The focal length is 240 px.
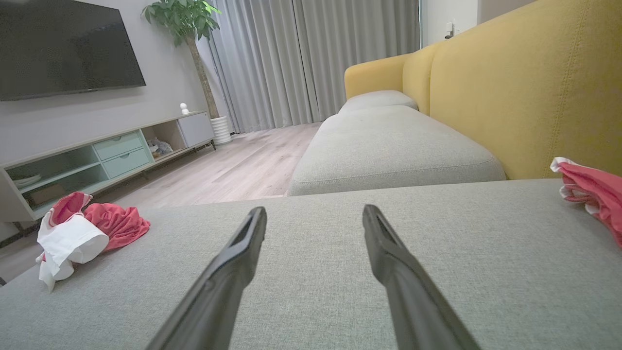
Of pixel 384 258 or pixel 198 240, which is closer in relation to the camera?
pixel 384 258

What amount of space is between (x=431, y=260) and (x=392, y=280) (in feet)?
0.661

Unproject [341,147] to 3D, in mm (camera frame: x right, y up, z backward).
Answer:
(97, 152, -769)

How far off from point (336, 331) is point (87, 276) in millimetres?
375

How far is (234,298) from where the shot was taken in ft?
0.243

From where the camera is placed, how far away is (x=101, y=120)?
2114 mm

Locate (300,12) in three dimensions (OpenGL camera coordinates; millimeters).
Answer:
(-147, 2433, -3141)

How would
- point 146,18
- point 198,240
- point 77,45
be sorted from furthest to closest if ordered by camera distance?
point 146,18
point 77,45
point 198,240

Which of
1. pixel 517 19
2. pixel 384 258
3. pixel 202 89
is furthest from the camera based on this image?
pixel 202 89

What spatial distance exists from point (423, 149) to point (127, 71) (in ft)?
9.374

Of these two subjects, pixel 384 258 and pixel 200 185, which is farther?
pixel 200 185

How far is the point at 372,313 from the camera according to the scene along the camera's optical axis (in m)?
0.204

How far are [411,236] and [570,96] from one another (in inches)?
17.61

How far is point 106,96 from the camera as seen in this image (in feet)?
7.062

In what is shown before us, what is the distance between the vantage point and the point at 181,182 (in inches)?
81.43

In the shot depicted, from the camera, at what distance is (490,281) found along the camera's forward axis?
0.210 meters

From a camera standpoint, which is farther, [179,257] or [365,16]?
[365,16]

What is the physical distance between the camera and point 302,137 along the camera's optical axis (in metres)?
2.844

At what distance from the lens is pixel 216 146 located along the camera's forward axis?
331.3 centimetres

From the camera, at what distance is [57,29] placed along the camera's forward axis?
5.599 ft

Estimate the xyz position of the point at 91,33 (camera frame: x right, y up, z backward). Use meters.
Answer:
(-1.904, 1.395, -1.948)

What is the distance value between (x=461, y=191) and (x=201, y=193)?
5.543 feet

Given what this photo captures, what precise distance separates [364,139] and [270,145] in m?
2.108
